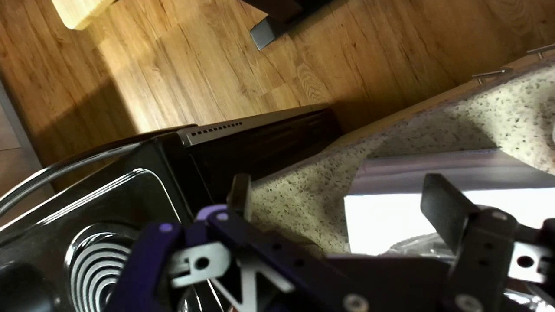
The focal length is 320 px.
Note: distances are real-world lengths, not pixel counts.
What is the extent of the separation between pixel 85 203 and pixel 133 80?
1.264m

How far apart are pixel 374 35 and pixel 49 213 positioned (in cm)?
104.6

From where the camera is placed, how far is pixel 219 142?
44.5cm

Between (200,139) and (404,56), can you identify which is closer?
(200,139)

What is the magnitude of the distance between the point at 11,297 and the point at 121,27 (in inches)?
51.31

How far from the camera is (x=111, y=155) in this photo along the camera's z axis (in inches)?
18.74

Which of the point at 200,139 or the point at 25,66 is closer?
the point at 200,139

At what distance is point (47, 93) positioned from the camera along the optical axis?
1754 millimetres

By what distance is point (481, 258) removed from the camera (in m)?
0.087

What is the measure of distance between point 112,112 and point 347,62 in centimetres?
117.6

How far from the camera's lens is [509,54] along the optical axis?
969 millimetres

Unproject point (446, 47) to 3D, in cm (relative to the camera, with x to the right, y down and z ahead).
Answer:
(53.8, -35.1, 102.5)

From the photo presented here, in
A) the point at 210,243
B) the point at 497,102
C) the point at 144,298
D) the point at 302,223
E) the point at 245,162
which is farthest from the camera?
the point at 245,162

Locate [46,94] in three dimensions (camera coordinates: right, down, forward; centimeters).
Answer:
(-128.4, -34.4, 175.8)

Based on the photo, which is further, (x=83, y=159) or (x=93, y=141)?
(x=93, y=141)

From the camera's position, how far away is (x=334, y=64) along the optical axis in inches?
45.67

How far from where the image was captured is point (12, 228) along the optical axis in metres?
0.478

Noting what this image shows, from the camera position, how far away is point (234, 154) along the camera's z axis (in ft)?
1.538

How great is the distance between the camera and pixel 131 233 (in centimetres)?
38.7

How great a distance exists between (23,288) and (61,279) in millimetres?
106

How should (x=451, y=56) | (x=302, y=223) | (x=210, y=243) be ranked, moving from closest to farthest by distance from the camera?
(x=210, y=243) < (x=302, y=223) < (x=451, y=56)

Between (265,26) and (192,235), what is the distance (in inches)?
45.08

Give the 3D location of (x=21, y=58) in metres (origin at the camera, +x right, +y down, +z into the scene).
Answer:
(-1.440, -0.549, 1.780)
